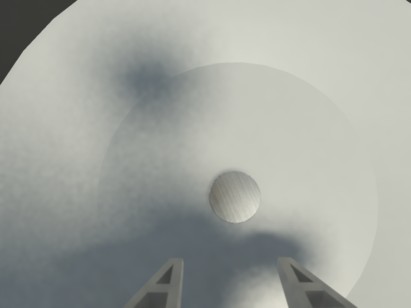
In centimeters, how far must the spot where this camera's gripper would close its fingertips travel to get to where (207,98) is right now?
7.6

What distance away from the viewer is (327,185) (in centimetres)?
12.2

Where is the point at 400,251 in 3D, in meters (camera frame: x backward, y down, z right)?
(-0.114, 0.043, 0.086)

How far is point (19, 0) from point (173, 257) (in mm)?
161

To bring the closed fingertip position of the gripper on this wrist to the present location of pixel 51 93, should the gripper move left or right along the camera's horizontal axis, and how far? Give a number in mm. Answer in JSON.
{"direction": "left", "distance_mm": 80}

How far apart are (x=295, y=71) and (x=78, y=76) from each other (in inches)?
4.15

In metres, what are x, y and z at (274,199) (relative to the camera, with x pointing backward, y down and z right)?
(-0.122, 0.022, 0.032)

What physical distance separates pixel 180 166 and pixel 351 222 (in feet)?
0.274

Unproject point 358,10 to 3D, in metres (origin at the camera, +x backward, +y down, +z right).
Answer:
(-0.120, -0.067, 0.071)

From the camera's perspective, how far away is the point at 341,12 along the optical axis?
0.122 metres

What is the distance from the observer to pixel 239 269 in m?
0.118

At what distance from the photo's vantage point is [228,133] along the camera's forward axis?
0.415 ft

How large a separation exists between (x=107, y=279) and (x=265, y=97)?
4.43 inches

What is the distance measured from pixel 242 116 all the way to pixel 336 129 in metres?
0.045

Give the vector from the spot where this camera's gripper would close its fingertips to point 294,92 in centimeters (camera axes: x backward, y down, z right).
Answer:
(-3.0, -7.2, 3.5)

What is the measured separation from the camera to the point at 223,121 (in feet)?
0.418

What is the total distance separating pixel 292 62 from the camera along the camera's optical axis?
0.424ft

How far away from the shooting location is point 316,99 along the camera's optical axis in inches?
5.04

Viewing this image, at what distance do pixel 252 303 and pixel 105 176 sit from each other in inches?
3.50

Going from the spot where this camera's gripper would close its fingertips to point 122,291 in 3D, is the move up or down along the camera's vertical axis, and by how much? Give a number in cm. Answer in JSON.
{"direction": "down", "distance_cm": 2.0}

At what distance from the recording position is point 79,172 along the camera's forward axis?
122 millimetres

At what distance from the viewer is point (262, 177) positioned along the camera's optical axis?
0.123 meters
